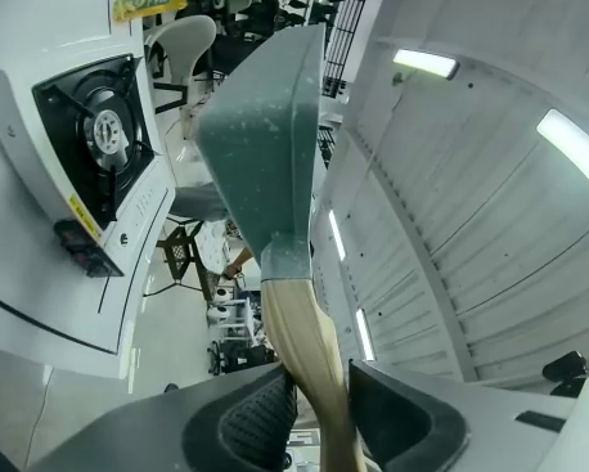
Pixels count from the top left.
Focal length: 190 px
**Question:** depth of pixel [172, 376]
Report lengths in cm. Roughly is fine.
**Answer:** 163 centimetres

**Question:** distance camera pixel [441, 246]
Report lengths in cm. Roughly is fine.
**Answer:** 173 centimetres

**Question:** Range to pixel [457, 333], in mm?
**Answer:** 1286 millimetres

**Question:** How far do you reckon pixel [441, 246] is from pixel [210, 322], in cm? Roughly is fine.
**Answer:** 371 centimetres

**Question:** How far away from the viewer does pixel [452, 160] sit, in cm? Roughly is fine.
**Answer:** 162 centimetres

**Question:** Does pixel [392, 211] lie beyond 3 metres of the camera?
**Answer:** no

